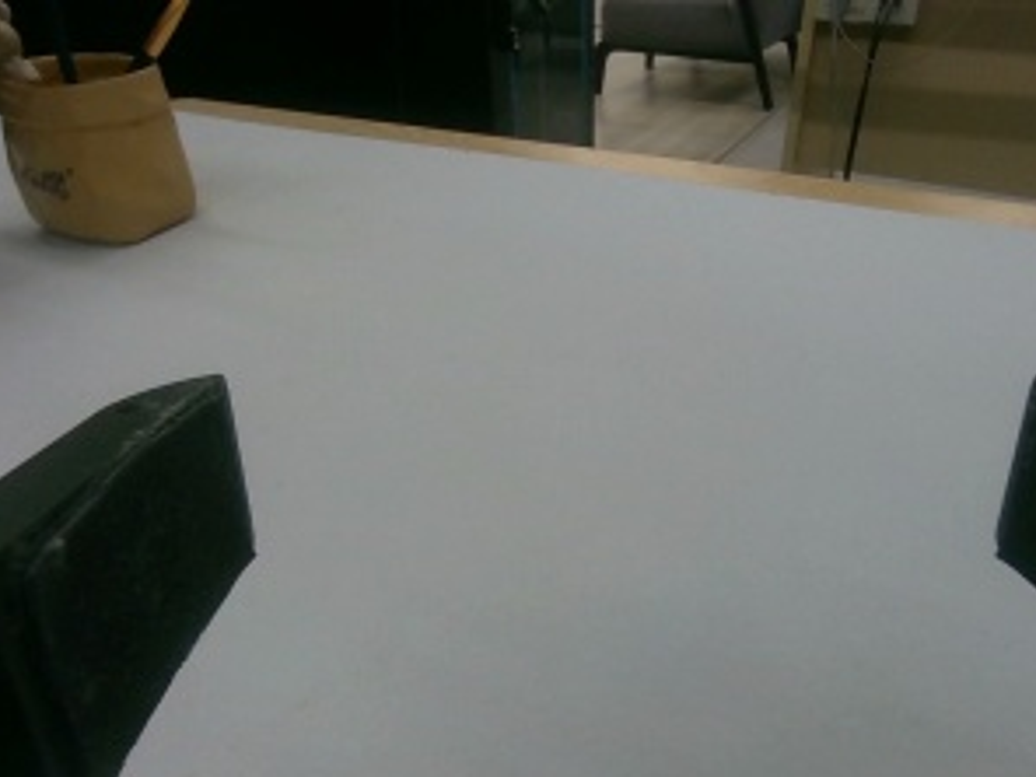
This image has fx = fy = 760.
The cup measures eight centimetres across.
